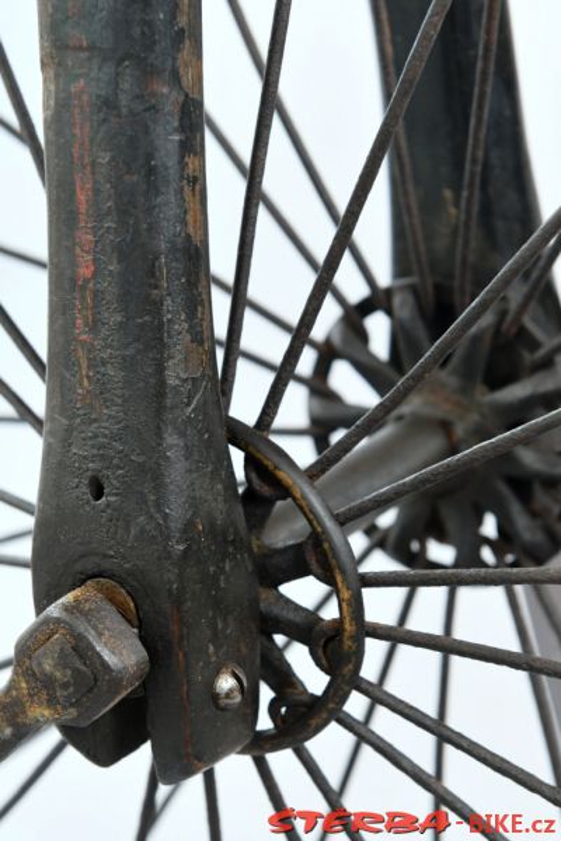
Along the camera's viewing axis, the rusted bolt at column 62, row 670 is 52.7 cm out.
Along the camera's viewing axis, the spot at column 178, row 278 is 52.8 cm out.
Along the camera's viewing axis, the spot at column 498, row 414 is 72.8 cm out.
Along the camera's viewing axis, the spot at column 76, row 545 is 53.9 cm out.
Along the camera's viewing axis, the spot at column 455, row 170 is 75.4 cm out.
